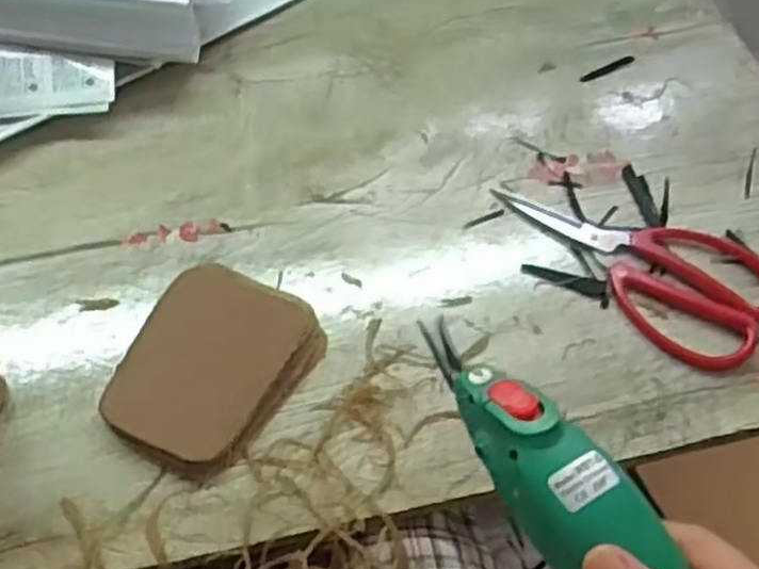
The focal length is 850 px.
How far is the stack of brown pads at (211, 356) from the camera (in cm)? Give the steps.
Edge pixels: (270, 286), (139, 452)
True span ≈ 12.4 cm
Apparent span = √((270 − 139)² + (452 − 286)²) = 211 px
Distance from the camera = focal length × true span ÷ apparent span = 850 × 12.4 ÷ 211 = 50.0 cm
